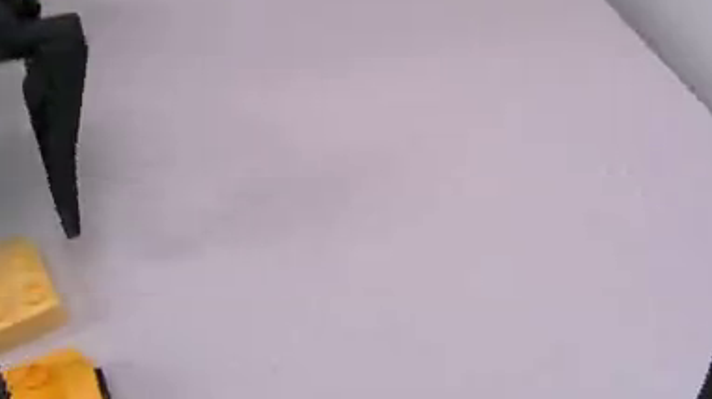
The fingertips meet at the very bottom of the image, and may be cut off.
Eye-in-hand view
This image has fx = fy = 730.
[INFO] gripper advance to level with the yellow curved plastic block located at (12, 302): 6.2 inches
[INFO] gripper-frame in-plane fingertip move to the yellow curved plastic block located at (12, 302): 5.4 inches to the left, 4.6 inches down
